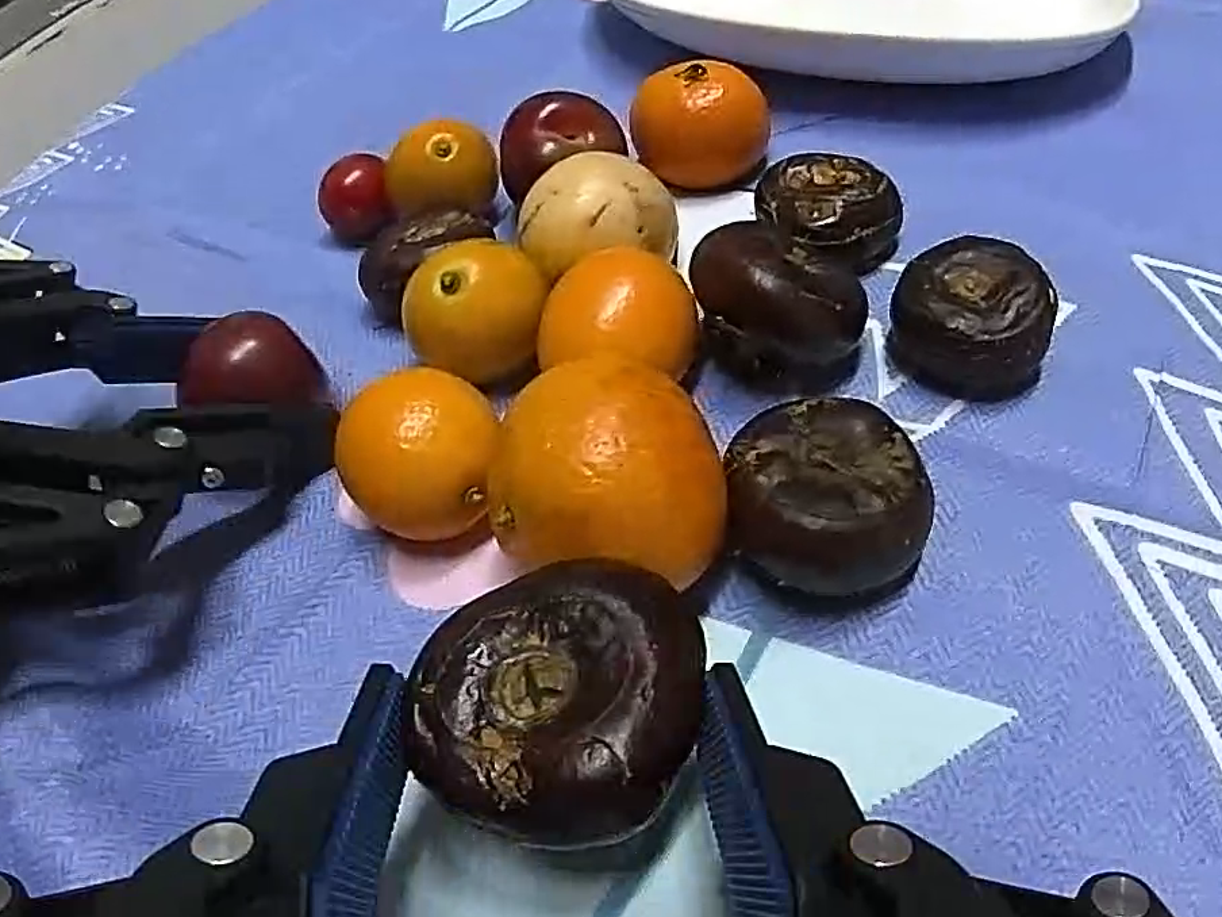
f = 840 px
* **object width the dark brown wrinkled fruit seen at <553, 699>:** 4 centimeters
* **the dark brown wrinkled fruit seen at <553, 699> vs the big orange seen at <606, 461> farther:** the big orange
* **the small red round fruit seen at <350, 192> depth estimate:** 26 centimeters
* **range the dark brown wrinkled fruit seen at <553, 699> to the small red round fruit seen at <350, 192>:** 20 centimeters
